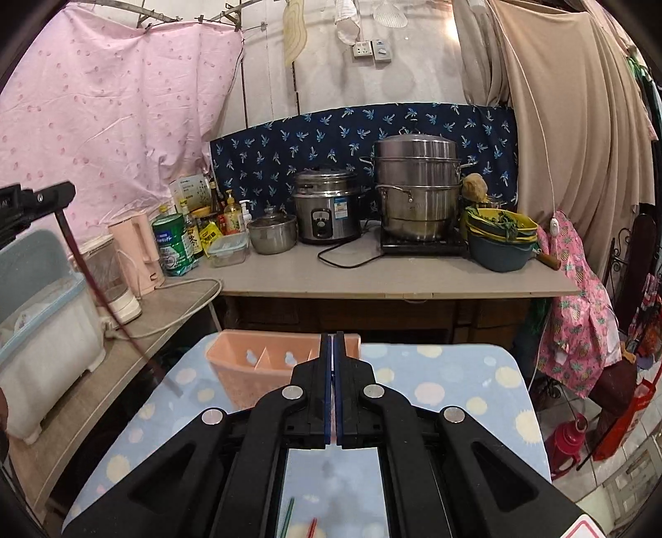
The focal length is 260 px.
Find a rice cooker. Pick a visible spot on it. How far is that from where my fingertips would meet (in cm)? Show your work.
Where the fingertips would meet: at (334, 348), depth ≈ 12.9 cm
Rice cooker: at (327, 207), depth ≈ 84.8 cm
Forward = object depth - fingertip depth = 84.8 - 12.9 = 71.9 cm
Right of the fingertips ≈ -1.9 cm
Down from the fingertips ≈ -27.6 cm
Distance = √(forward² + right² + down²) = √(71.9² + (-1.9)² + (-27.6)²) = 77.0 cm
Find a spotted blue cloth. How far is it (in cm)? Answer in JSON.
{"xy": [455, 393], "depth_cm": 34.5}
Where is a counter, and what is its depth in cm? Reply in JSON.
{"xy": [372, 282], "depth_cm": 65.3}
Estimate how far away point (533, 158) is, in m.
0.70
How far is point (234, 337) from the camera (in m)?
0.33
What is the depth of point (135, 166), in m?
0.66
